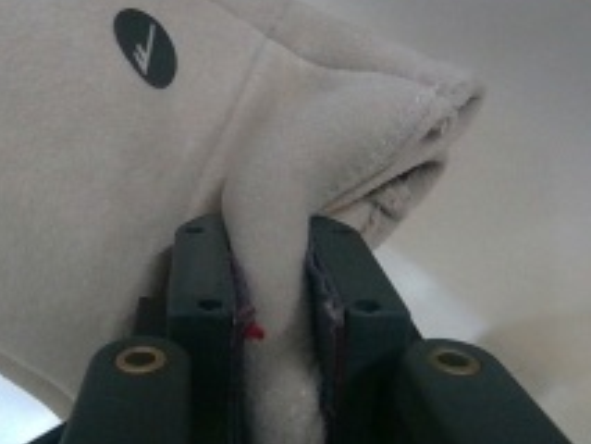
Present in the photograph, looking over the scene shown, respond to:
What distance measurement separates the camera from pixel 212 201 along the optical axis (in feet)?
0.383

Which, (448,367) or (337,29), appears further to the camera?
(337,29)

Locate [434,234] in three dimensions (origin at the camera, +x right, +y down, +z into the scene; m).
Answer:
(0.046, 0.005, 0.215)

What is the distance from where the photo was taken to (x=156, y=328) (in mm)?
85

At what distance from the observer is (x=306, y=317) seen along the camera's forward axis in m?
0.090

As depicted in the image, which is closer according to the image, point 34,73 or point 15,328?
point 15,328

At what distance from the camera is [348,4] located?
270 mm

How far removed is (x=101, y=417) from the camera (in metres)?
0.058

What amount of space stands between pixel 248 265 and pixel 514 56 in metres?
0.198

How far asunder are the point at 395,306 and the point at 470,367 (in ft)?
0.038

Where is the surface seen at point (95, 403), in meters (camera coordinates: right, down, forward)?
(-0.021, 0.019, 0.061)

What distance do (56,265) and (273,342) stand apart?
44mm

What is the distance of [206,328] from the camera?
0.074 m

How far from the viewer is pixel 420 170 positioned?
12.9cm

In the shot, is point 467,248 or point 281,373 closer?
point 281,373

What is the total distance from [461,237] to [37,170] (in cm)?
14.9

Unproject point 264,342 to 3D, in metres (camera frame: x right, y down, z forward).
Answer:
(-0.005, 0.018, 0.087)

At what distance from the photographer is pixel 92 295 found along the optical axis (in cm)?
10.4

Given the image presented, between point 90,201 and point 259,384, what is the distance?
52mm

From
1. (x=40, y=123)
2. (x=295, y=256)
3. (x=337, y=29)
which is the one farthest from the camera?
(x=337, y=29)

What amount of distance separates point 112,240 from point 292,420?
0.165 feet

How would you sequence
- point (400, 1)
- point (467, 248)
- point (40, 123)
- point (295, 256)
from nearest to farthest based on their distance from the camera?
point (295, 256) → point (40, 123) → point (467, 248) → point (400, 1)

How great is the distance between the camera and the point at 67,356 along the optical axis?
9.7cm
